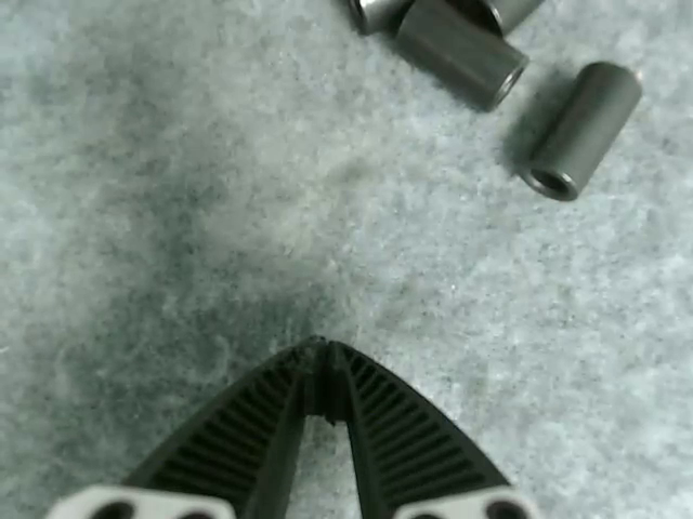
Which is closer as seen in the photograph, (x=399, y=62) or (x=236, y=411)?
(x=236, y=411)

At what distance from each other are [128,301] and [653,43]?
17.1 centimetres

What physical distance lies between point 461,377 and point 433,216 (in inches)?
1.80

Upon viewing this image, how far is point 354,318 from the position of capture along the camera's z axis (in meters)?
0.14

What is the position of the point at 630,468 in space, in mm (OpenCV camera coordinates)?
(70, 54, 127)

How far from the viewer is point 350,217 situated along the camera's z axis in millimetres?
142

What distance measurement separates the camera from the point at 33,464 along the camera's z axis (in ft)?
0.45

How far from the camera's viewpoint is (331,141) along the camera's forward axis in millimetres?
146

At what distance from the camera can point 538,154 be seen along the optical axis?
5.07 inches

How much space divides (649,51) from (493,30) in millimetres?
48

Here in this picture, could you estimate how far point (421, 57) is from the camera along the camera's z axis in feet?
0.46

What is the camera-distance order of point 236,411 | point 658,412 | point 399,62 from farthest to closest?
1. point 399,62
2. point 658,412
3. point 236,411

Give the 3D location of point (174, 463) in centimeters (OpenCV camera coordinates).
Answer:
(-3.1, 3.4, 8.2)

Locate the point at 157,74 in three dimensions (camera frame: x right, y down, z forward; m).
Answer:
(-0.063, -0.058, 0.153)

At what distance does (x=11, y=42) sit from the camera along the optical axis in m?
0.16

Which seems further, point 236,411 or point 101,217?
point 101,217

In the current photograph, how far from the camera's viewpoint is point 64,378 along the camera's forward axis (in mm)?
139

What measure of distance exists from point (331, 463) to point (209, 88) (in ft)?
0.38

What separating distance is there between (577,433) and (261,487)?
0.09 meters

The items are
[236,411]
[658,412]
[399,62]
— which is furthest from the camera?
[399,62]

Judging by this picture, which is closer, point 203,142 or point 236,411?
point 236,411

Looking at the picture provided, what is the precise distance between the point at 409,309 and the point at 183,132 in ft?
0.28

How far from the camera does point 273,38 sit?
153 millimetres
